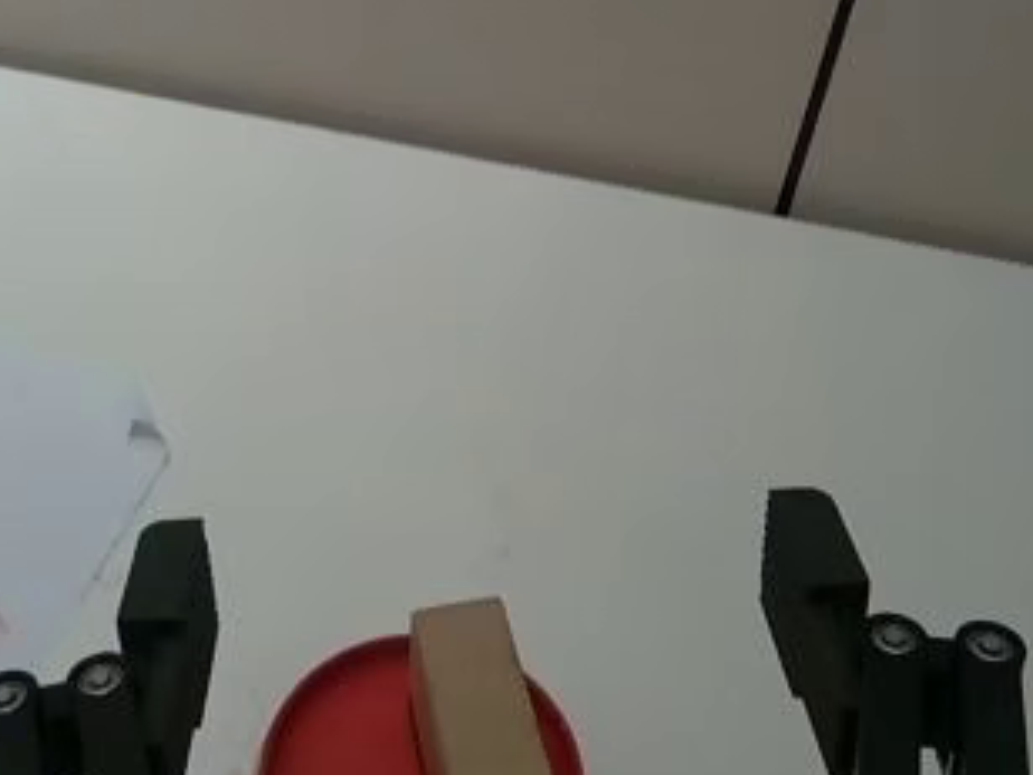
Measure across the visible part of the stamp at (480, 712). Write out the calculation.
Physical span ≈ 2.2 cm
Edge pixels: (419, 727), (530, 701)
Span in pixels = √((530 - 419)² + (727 - 701)²) = 114 px
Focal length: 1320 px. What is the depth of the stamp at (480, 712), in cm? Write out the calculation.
Distance = focal length × physical span / span in pixels = 1320 × 2.2 / 114 = 25.5 cm
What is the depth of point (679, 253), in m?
0.422
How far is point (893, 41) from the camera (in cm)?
42.4
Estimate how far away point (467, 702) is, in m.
0.250
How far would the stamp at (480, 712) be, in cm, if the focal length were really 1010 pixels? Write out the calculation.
Distance = focal length × physical span / span in pixels = 1010 × 2.2 / 114 = 19.5 cm
